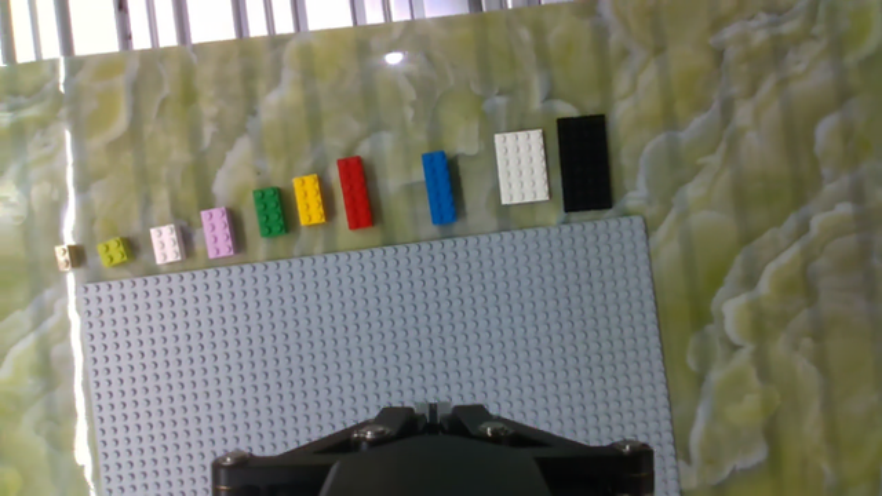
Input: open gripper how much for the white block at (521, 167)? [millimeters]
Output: 32 millimeters
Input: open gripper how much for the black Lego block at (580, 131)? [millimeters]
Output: 31 millimeters
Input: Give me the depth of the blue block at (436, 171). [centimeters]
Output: 41.1 centimeters
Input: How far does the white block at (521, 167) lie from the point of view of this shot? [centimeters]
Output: 41.9 centimeters
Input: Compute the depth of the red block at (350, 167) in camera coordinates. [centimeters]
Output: 41.1 centimeters
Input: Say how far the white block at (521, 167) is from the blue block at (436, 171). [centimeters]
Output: 5.8 centimeters
